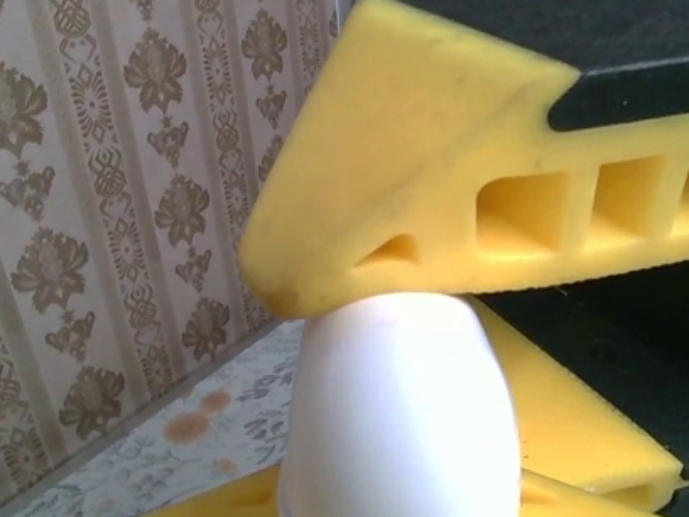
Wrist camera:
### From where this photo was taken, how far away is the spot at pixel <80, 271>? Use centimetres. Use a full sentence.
The picture puts the spot at pixel <80, 271> at a depth of 58 centimetres.

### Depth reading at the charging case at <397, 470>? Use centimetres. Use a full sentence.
Measured from the camera, the charging case at <397, 470> is 5 centimetres away.

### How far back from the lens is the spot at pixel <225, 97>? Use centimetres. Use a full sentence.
The camera depth at the spot at pixel <225, 97> is 67 centimetres.

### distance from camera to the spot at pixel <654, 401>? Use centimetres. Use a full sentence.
The spot at pixel <654, 401> appears at a camera distance of 12 centimetres.

